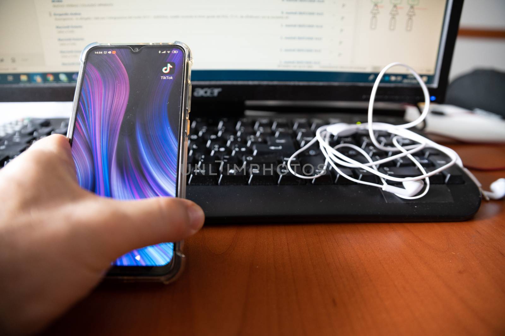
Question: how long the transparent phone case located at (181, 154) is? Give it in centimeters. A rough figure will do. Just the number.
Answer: 16

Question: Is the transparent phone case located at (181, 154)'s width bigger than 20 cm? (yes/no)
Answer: No.

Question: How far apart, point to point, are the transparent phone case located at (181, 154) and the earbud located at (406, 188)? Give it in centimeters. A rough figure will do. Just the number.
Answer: 17

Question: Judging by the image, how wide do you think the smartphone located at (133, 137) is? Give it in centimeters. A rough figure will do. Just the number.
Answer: 8

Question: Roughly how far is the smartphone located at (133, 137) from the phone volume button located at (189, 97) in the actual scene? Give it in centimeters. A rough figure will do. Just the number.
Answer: 5

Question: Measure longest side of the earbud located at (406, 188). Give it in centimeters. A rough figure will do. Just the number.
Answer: 3

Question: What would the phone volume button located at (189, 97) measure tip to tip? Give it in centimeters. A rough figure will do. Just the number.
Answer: 2

